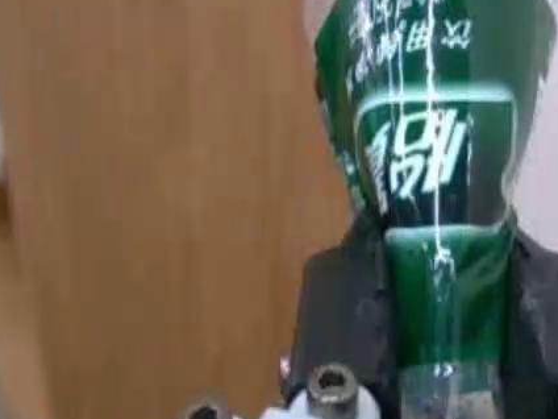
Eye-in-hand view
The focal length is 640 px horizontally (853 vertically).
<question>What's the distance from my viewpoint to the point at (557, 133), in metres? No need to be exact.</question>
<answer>0.49 metres</answer>
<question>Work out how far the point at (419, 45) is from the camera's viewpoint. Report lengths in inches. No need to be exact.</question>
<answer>5 inches</answer>
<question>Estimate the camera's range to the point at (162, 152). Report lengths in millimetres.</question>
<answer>518 millimetres</answer>
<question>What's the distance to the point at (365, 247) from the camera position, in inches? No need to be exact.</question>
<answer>5 inches</answer>
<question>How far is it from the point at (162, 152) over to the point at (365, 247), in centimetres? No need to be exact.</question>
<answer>42 centimetres</answer>
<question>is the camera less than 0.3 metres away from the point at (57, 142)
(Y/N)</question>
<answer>N</answer>
